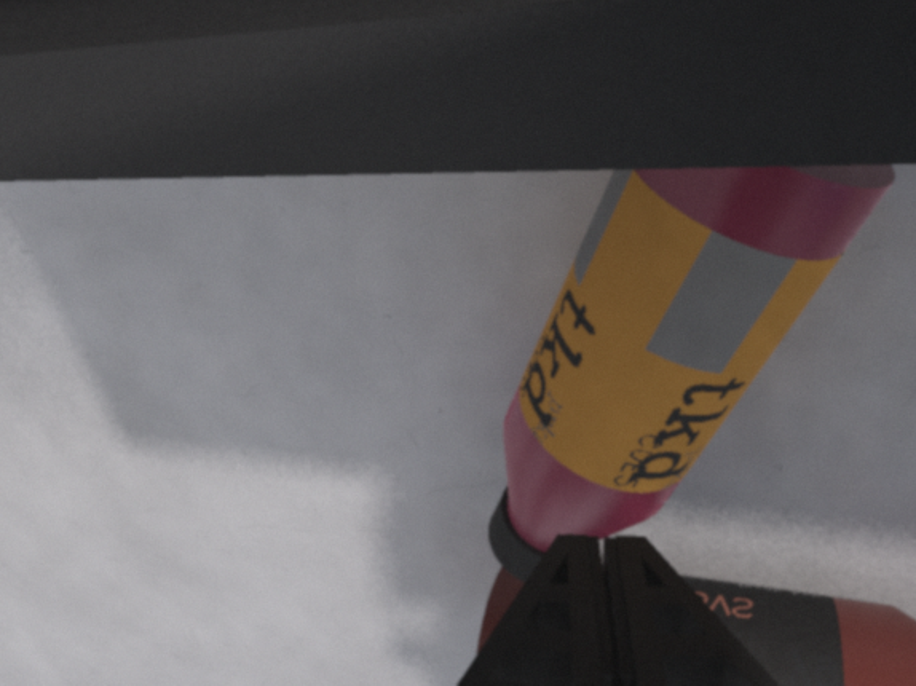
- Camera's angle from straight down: 40°
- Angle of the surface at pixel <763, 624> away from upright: 4°
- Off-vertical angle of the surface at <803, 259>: 55°
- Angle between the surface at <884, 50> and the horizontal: 0°
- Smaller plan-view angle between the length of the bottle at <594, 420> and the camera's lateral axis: 74°
